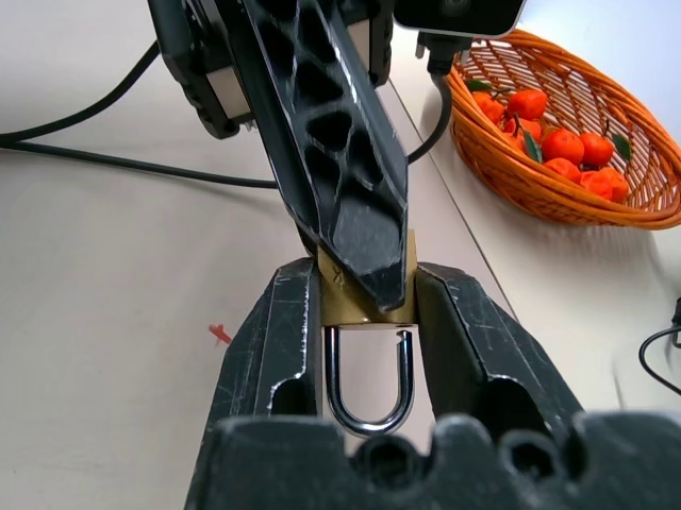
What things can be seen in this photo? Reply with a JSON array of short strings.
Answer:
["black gripper fingers", "padlock", "basket", "orange fruits with green leaves", "black cables", "pale tabletop", "red mark"]
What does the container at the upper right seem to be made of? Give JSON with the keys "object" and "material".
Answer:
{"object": "basket", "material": "woven wicker"}
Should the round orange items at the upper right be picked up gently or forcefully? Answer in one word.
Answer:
Gently
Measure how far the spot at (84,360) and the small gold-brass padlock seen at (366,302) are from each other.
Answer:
around 16.9cm
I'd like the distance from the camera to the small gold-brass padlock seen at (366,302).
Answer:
around 8.8cm
